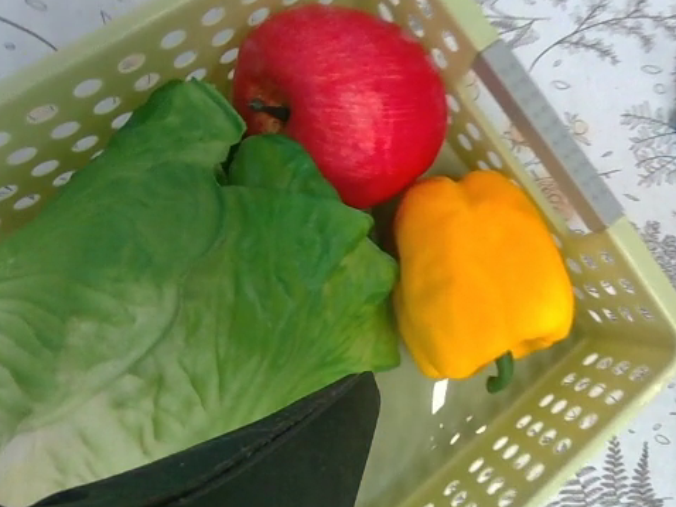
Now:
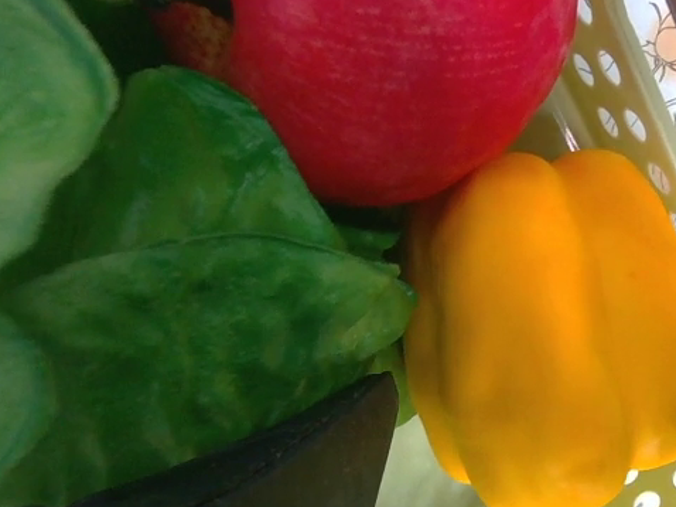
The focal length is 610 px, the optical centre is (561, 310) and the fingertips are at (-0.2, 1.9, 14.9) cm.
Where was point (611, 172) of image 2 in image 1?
[480, 179]
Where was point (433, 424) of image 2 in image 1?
[407, 323]
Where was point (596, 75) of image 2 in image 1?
[470, 142]
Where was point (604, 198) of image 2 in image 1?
[482, 190]
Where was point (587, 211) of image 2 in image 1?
[472, 197]
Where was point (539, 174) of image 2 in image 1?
[444, 183]
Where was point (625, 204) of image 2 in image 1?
[495, 192]
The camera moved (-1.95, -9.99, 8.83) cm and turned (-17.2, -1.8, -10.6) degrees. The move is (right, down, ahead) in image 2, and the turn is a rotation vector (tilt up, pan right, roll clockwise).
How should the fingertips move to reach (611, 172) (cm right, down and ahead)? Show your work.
Same point in image 1: (480, 179)
Lens distortion: small
Corrected for the turn = (480, 179) rotated by (17.2, 1.8, 10.6) degrees = (538, -44)
Disparity in y = -44 - 172 = -216 px
Pixels from centre = -44 - 310 = -354 px
Depth = (focal length × move down - pixels from centre × move ahead) / disparity = (610 × (-9.99) - (-354) × 8.83) / (-216) = (-6093.9 - (-3125.82)) / (-216) = -2968.08 / (-216) = 13.7 cm
Right of the camera = (x - centre x) × depth / focal length = (611 - 561) × 13.7 / 610 = 1.1 cm
Down from the camera = (y - centre y) × depth / focal length = (172 - 310) × 13.7 / 610 = -3.1 cm
Offset = (right, down, depth) - fingertips = (1.1, -3.1, 13.7) - (-0.2, 1.9, 14.9) = (1.3, -5.0, -1.2) cm
Between the fingers? no
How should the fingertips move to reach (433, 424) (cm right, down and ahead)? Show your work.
Same point in image 1: (407, 323)
Lens distortion: small
Corrected for the turn = (407, 323) rotated by (17.2, 1.8, 10.6) degrees = (438, 108)
Disparity in y = 108 - 424 = -316 px
Pixels from centre = 108 - 310 = -202 px
Depth = (focal length × move down - pixels from centre × move ahead) / disparity = (610 × (-9.99) - (-202) × 8.83) / (-316) = (-6093.9 - (-1783.66)) / (-316) = -4310.24 / (-316) = 13.6 cm
Right of the camera = (x - centre x) × depth / focal length = (433 - 561) × 13.6 / 610 = -2.9 cm
Down from the camera = (y - centre y) × depth / focal length = (424 - 310) × 13.6 / 610 = 2.5 cm
Offset = (right, down, depth) - fingertips = (-2.9, 2.5, 13.6) - (-0.2, 1.9, 14.9) = (-2.7, 0.6, -1.3) cm
Between the fingers? maybe
